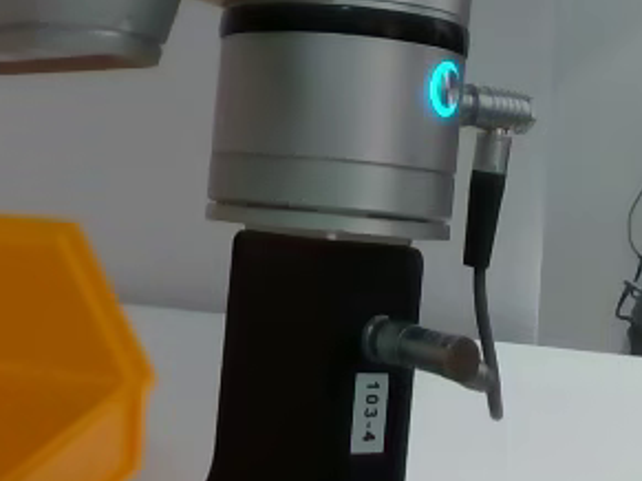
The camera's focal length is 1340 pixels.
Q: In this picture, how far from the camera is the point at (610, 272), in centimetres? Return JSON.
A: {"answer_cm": 262.7}
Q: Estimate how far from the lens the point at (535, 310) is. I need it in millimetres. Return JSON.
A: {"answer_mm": 852}
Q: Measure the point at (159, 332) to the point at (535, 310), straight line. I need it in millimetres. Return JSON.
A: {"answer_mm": 234}
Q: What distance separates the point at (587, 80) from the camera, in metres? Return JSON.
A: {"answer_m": 2.583}
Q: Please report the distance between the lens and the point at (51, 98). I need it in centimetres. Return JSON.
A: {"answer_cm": 88.1}
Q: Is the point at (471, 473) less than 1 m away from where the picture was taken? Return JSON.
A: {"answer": true}
